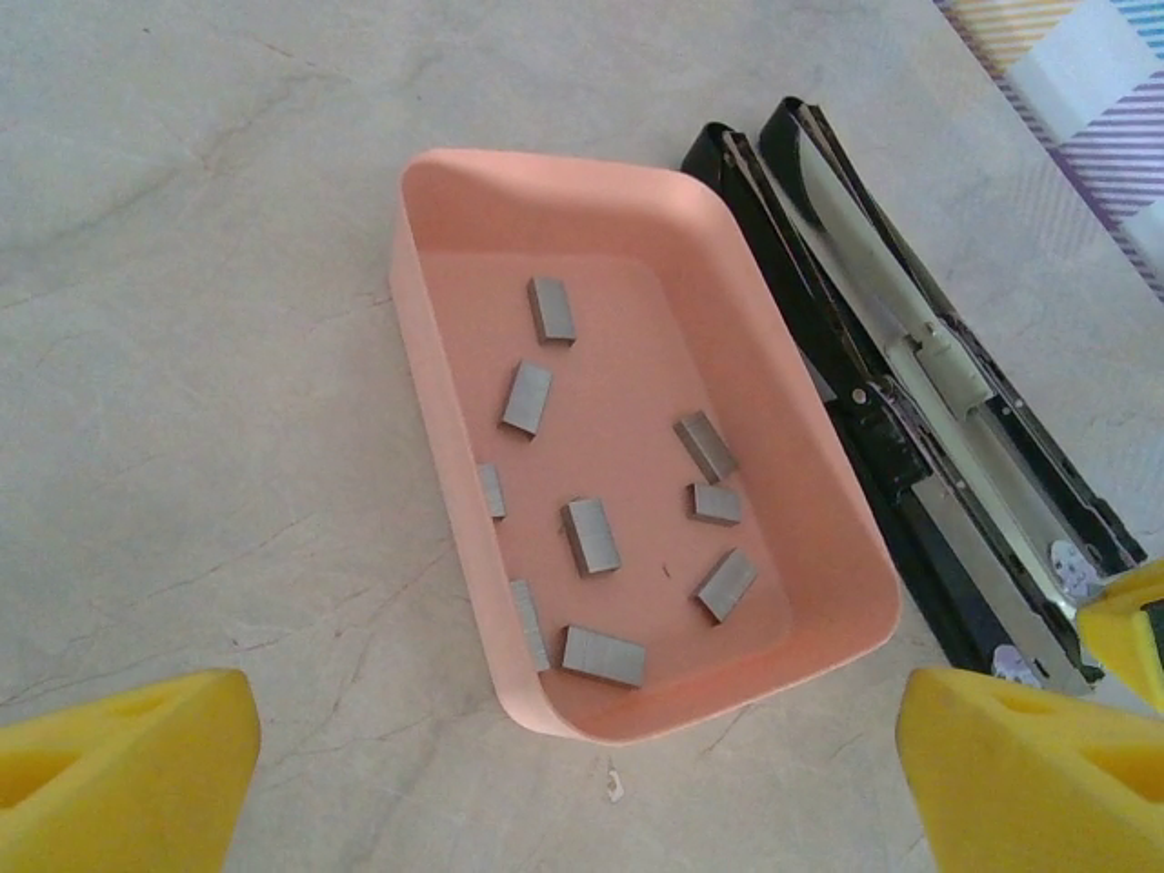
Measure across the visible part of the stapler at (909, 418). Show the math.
Physical size ≈ 28.0 cm
Endpoints: (699, 133), (1099, 676)
Size in the image = √((1099 − 699)² + (676 − 133)²) = 674 px
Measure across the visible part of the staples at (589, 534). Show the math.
Physical size ≈ 2.5 cm
Endpoints: (579, 499), (601, 572)
Size in the image = √((601 − 579)² + (572 − 499)²) = 76 px
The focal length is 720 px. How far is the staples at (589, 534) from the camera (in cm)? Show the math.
Distance = focal length × physical size ÷ size in the image = 720 × 2.5 ÷ 76 = 23.7 cm
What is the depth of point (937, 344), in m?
0.34
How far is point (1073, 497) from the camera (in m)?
0.31
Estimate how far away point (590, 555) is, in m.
0.23
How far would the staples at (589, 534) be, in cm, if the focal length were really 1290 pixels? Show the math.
Distance = focal length × physical size ÷ size in the image = 1290 × 2.5 ÷ 76 = 42.4 cm
